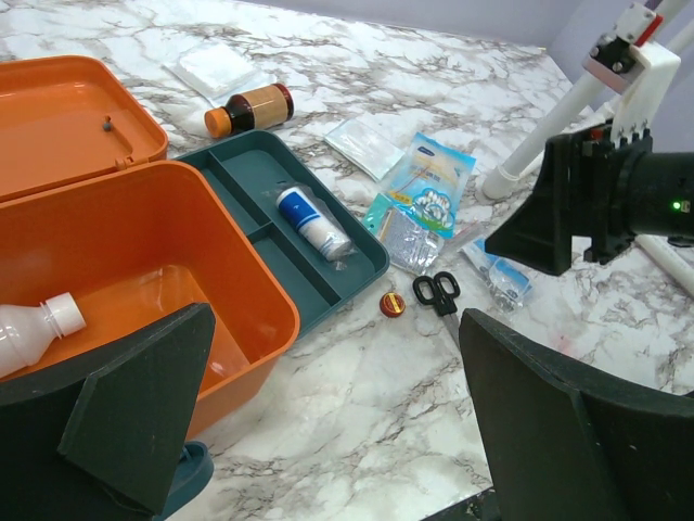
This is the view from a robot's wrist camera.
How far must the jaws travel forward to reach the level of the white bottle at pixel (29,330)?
6.7 centimetres
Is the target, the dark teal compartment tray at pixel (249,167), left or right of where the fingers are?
left
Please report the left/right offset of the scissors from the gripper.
right by 10.5 centimetres
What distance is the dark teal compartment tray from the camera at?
47.0 centimetres
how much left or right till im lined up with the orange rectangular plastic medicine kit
left by 16.3 centimetres
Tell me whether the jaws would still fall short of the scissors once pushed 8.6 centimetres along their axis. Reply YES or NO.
YES
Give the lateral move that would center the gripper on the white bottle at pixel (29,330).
left by 20.9 centimetres
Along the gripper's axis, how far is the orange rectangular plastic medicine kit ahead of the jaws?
12.9 centimetres
